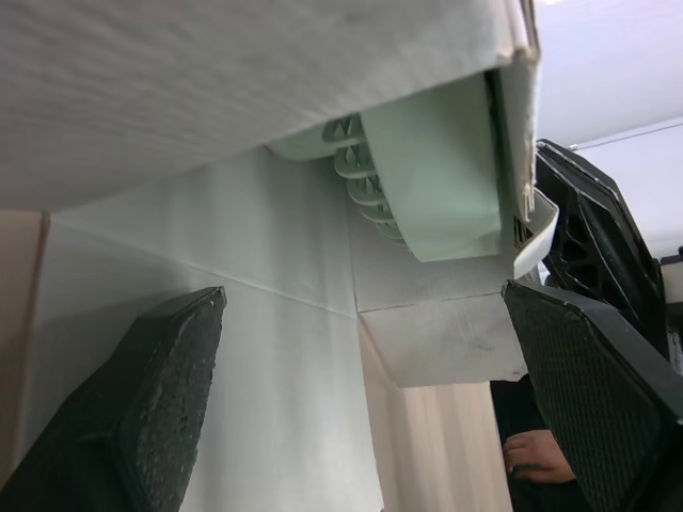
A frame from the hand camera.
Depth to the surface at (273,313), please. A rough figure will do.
13 cm.
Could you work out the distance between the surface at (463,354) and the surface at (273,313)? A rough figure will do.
11 cm.
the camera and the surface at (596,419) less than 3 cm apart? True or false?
False.
